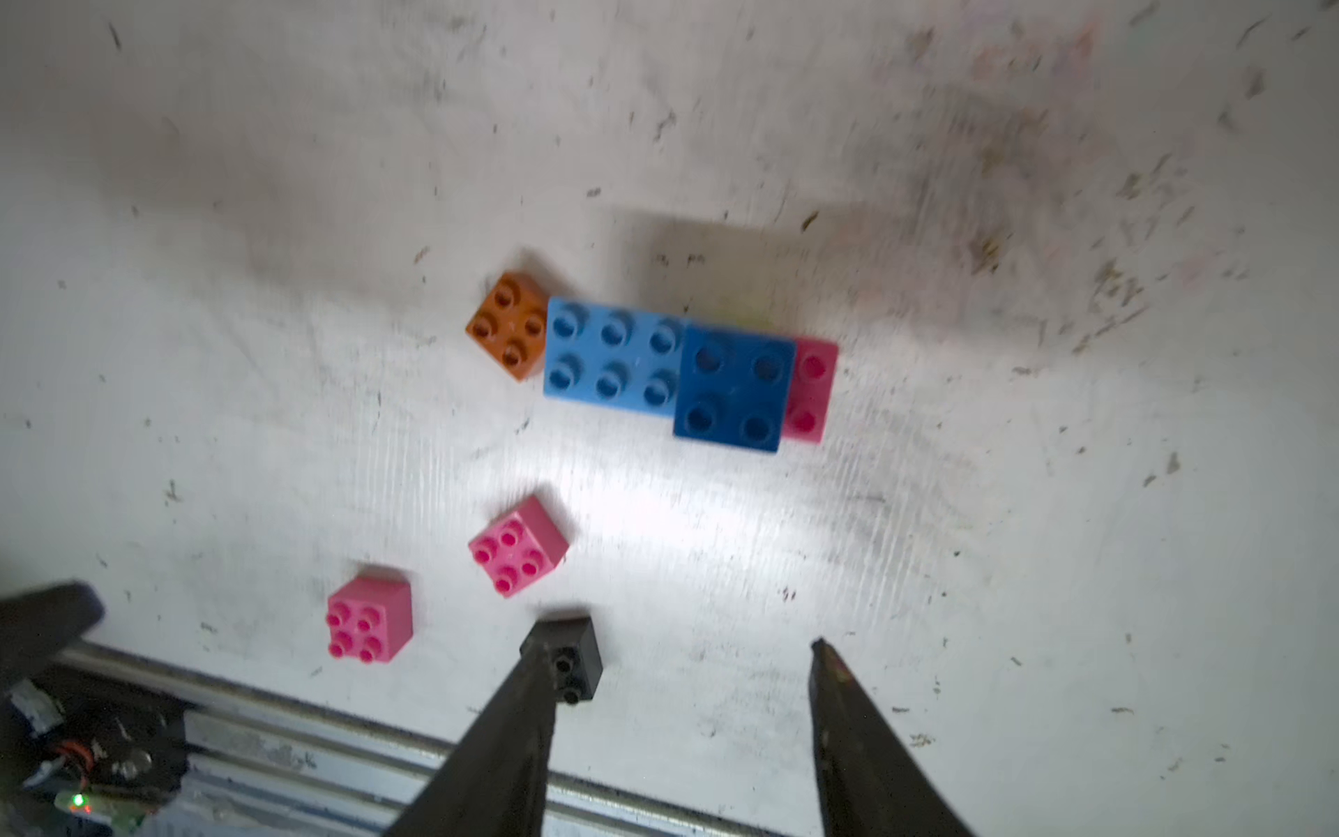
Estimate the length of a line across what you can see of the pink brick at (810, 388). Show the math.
Physical span: about 3.2 cm
Endpoints: (803, 441), (817, 340)
Span in pixels = sqrt((817 - 803)^2 + (441 - 340)^2) = 102 px
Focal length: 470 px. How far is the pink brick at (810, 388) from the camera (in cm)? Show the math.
Distance from the camera = focal length * physical span / span in pixels = 470 * 3.2 / 102 = 14.7 cm
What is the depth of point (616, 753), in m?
0.26
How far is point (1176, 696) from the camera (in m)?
0.22
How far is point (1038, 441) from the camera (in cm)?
20.6
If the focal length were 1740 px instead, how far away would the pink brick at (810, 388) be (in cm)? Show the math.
Distance from the camera = focal length * physical span / span in pixels = 1740 * 3.2 / 102 = 54.6 cm
